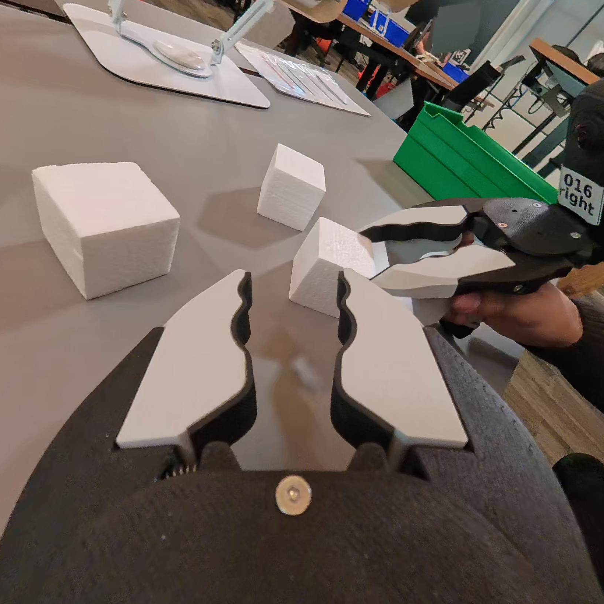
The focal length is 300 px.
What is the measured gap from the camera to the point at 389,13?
2.205 m

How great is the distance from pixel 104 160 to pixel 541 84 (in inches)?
86.33

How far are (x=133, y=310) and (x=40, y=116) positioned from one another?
0.189 metres

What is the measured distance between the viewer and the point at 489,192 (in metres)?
0.470

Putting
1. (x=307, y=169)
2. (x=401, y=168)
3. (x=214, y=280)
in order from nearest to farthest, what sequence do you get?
(x=214, y=280) < (x=307, y=169) < (x=401, y=168)

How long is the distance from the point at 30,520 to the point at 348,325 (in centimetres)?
8.3

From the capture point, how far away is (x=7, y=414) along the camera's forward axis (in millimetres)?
121

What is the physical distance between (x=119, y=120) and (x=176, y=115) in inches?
2.69

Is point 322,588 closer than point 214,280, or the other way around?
point 322,588

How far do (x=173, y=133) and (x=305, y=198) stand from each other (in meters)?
0.155

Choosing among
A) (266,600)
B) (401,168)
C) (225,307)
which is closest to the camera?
(266,600)

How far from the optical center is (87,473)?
57 millimetres

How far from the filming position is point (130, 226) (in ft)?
0.465

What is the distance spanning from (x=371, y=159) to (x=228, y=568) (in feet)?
1.859

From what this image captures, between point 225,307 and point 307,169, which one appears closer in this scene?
point 225,307

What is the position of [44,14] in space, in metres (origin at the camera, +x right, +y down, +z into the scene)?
(-0.285, -0.320, 0.315)

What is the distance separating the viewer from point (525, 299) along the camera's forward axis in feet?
0.737

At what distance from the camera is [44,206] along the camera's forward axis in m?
0.144

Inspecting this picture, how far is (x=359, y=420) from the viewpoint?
0.070 meters

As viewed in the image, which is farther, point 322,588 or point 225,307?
point 225,307

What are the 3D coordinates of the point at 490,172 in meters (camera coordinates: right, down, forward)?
(0.293, -0.204, 0.459)

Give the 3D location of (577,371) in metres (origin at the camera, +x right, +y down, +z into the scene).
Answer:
(0.251, 0.062, 0.275)

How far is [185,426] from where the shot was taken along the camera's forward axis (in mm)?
65
